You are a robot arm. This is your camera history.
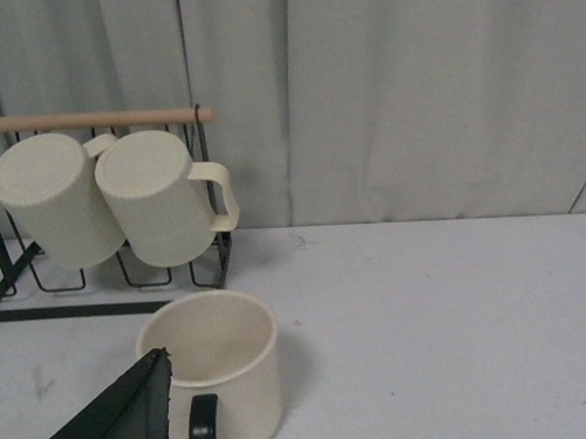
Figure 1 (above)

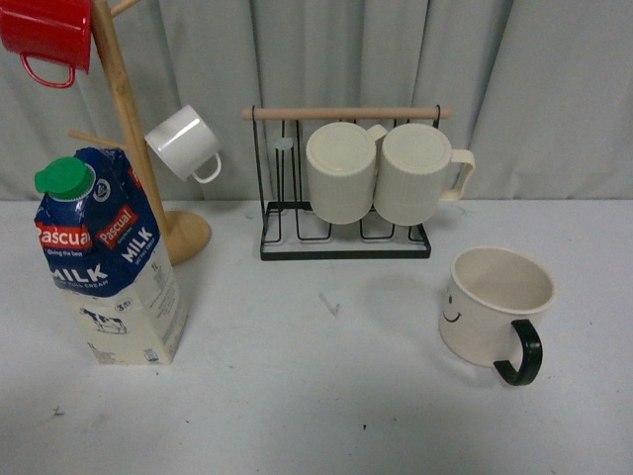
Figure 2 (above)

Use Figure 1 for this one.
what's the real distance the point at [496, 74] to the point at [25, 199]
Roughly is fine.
About 0.44 m, straight-line.
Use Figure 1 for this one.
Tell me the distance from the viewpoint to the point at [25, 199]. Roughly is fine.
Close to 0.43 m.
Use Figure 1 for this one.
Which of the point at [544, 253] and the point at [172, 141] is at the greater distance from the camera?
I'd go with the point at [544, 253].
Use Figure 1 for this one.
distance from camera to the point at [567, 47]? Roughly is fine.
Maybe 0.50 m.
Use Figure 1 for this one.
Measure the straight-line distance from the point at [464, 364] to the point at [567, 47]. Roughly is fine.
~0.31 m
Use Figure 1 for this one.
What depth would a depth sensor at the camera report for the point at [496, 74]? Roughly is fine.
0.53 m.
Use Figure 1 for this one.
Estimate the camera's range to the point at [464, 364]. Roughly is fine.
The depth is 0.44 m.
